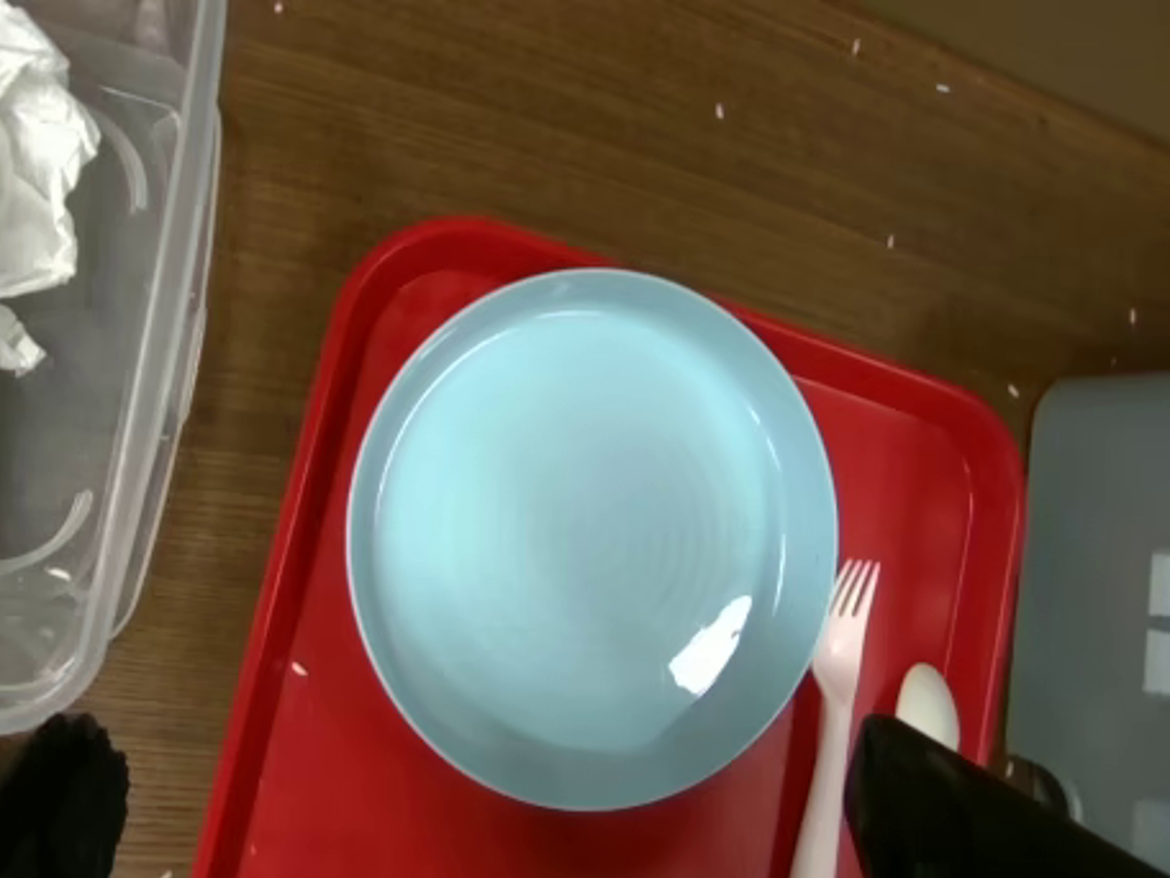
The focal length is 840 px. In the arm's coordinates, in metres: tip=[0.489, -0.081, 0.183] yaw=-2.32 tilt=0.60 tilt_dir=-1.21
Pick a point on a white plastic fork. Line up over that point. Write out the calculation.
White plastic fork: pixel (835, 666)
Going straight down, the gripper lands at: (314, 604)
Error right in the image ~ 0.202 m
Error up in the image ~ -0.028 m
Image right, in the arm's axes = (cos(yaw), sin(yaw)) = (cos(-2.32), sin(-2.32)) = (-0.681, -0.732)
Image up, in the arm's axes = (-sin(yaw), cos(yaw)) = (0.732, -0.681)
Move = error right * image right + error up * image up = 0.202 * (-0.681, -0.732) + (-0.028) * (0.732, -0.681) = (-0.158, -0.129) m
New position = tip + move = (0.489, -0.081) + (-0.158, -0.129) = (0.331, -0.210) m
Length of the move = sqrt((-0.158)**2 + (-0.129)**2) = 0.204 m
Lined up before moving (within 0.02 m)? 0.204 >= 0.02, so no
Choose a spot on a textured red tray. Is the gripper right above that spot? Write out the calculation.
Textured red tray: pixel (357, 835)
Going straight down, the gripper lands at: (314, 604)
Error right in the image ~ 0.016 m
Error up in the image ~ -0.077 m
Image right, in the arm's axes = (cos(yaw), sin(yaw)) = (cos(-2.32), sin(-2.32)) = (-0.681, -0.732)
Image up, in the arm's axes = (-sin(yaw), cos(yaw)) = (0.732, -0.681)
Move = error right * image right + error up * image up = 0.016 * (-0.681, -0.732) + (-0.077) * (0.732, -0.681) = (-0.067, 0.041) m
New position = tip + move = (0.489, -0.081) + (-0.067, 0.041) = (0.422, -0.040) m
Length of the move = sqrt((-0.067)**2 + 0.041**2) = 0.079 m
Lined up (within 0.02 m)? 0.079 >= 0.02, so no
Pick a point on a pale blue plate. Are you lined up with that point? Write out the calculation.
Pale blue plate: pixel (596, 514)
Going straight down, the gripper lands at: (314, 604)
Error right in the image ~ 0.099 m
Error up in the image ~ 0.031 m
Image right, in the arm's axes = (cos(yaw), sin(yaw)) = (cos(-2.32), sin(-2.32)) = (-0.681, -0.732)
Image up, in the arm's axes = (-sin(yaw), cos(yaw)) = (0.732, -0.681)
Move = error right * image right + error up * image up = 0.099 * (-0.681, -0.732) + 0.031 * (0.732, -0.681) = (-0.045, -0.094) m
New position = tip + move = (0.489, -0.081) + (-0.045, -0.094) = (0.444, -0.175) m
Length of the move = sqrt((-0.045)**2 + (-0.094)**2) = 0.104 m
Lined up (within 0.02 m)? 0.104 >= 0.02, so no
